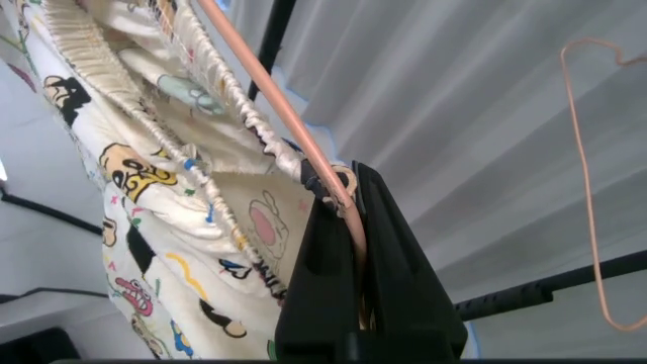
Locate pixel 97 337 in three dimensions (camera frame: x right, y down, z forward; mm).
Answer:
(-440, 304, 640)

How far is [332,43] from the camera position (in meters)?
1.397

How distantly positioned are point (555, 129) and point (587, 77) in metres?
0.150

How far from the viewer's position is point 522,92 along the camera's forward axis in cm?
91.6

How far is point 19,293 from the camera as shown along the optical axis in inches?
32.24

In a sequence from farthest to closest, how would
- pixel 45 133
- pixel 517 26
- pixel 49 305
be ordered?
pixel 45 133
pixel 517 26
pixel 49 305

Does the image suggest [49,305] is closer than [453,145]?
Yes

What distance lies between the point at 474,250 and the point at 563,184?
41.6 cm

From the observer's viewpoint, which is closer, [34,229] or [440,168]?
[34,229]

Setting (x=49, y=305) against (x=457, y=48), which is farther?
(x=457, y=48)

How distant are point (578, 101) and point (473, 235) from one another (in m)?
0.573

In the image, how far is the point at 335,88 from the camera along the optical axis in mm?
1454

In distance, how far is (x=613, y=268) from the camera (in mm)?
418

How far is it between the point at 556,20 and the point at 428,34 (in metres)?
0.364

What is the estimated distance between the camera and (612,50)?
28.97 inches

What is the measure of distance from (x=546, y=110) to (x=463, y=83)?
0.253 metres

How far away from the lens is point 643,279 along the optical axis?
0.860 metres

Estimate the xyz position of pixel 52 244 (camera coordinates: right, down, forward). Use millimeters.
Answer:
(-746, 169, 900)

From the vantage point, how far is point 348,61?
1.344m

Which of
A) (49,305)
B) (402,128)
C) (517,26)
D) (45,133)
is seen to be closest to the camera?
(49,305)

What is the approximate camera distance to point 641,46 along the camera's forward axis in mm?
696

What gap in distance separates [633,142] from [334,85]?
40.40 inches

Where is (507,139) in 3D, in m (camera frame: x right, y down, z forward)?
(0.578, -0.137, 0.998)
